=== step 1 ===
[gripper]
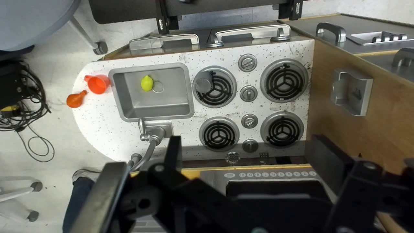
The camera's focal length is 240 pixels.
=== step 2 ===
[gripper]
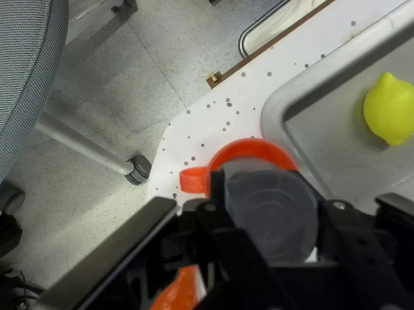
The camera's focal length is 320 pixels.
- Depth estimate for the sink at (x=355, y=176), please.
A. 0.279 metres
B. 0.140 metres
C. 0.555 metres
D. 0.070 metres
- A.
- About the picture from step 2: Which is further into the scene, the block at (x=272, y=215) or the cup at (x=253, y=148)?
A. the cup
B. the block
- A.
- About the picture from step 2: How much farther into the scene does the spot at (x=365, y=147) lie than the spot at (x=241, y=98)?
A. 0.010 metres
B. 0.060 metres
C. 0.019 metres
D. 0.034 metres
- B.
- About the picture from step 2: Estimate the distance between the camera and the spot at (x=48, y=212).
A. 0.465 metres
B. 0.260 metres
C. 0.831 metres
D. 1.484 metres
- C.
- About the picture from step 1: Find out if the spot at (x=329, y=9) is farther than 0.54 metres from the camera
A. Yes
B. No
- A.
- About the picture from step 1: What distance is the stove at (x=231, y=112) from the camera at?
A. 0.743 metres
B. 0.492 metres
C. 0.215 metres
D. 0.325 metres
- A.
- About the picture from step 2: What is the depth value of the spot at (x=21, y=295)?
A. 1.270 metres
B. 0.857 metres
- B.
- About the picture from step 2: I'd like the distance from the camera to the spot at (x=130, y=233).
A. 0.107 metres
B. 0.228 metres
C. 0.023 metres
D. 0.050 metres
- A.
